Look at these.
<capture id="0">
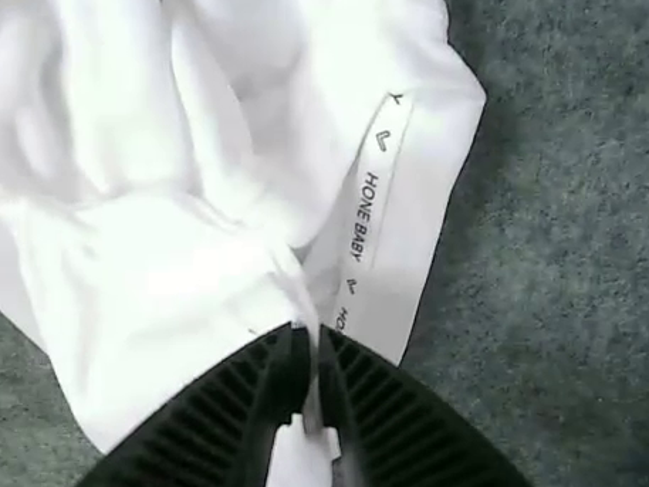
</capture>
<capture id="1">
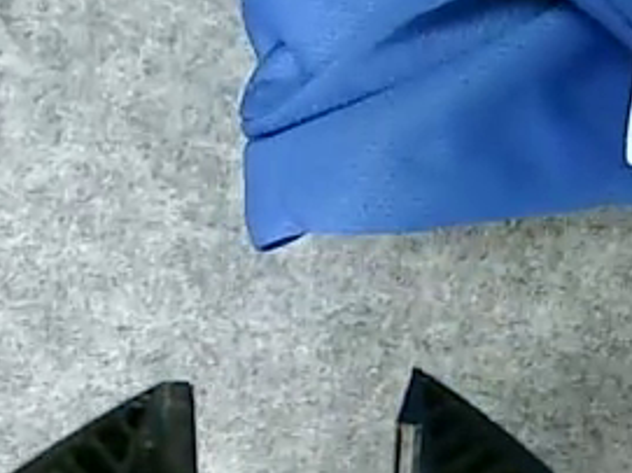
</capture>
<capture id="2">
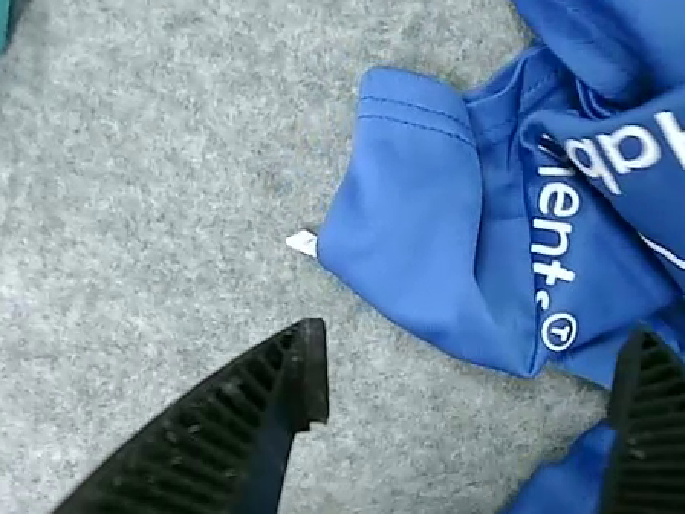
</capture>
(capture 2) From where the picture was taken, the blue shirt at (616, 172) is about 206 mm away.
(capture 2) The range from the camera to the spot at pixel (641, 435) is 96 mm.
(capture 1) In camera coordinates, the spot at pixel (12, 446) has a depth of 226 mm.
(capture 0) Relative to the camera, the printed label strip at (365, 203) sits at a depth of 174 mm.
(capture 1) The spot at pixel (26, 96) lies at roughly 200 mm from the camera.
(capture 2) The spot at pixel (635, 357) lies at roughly 113 mm from the camera.
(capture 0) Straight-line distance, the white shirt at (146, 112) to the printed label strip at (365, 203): 61 mm.
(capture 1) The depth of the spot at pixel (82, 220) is 209 mm.
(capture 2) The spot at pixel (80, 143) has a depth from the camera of 230 mm.
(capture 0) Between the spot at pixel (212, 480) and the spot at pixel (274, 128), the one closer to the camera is the spot at pixel (212, 480).
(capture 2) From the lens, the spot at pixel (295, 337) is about 126 mm away.
